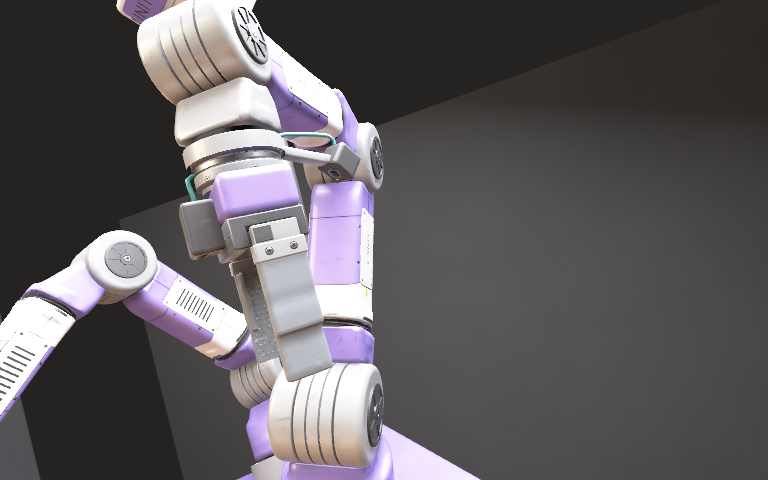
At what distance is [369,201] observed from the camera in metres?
0.59

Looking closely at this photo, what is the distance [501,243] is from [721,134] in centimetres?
85.6

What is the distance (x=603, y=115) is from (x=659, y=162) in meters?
0.27

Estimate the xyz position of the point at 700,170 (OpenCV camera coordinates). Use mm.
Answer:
(1148, -252, 1610)

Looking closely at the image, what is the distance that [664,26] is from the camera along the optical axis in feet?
5.31

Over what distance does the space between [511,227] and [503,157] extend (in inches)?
11.40

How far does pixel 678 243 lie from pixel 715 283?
18.8cm

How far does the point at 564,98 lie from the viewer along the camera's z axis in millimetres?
1737

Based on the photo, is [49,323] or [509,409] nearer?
[49,323]

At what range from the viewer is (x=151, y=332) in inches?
97.36

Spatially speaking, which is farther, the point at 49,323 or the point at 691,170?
the point at 691,170

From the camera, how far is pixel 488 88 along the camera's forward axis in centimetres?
182.5

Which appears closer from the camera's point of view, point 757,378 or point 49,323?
point 49,323

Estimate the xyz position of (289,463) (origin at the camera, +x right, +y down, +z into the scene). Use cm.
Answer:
(-11.0, 26.0, 51.6)

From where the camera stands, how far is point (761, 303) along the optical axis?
1.58 metres

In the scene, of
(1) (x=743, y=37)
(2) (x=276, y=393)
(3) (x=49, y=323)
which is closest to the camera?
(2) (x=276, y=393)

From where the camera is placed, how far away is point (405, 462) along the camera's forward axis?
68.3cm

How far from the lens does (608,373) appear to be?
1.75 m

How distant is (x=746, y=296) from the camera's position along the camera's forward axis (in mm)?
1589

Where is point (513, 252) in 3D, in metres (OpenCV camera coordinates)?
(0.535, 0.052, 1.833)

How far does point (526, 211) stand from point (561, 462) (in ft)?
3.42

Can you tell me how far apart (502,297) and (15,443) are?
202.2 centimetres

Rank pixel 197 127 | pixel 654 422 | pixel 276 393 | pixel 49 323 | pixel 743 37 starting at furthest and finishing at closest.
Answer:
pixel 654 422 > pixel 743 37 > pixel 49 323 > pixel 276 393 > pixel 197 127
